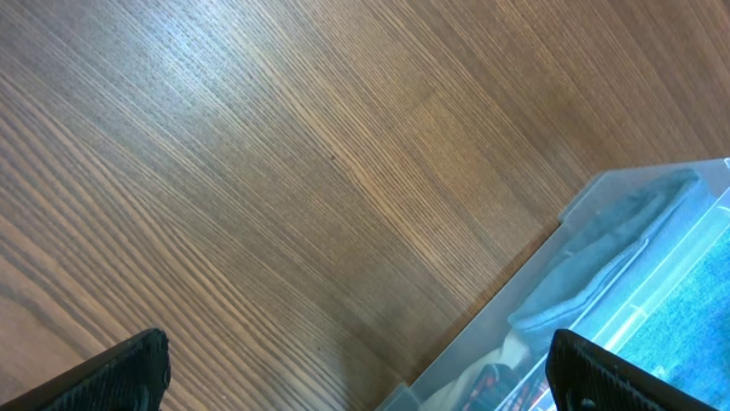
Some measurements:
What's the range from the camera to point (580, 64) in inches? 13.9 in
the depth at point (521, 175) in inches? 13.7 in
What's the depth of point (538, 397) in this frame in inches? 8.8 in
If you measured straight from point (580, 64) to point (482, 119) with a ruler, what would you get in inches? 4.3 in
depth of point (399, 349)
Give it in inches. 13.2 in
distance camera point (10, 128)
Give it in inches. 10.1 in
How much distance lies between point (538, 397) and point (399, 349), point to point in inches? 5.3 in
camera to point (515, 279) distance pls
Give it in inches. 13.7 in
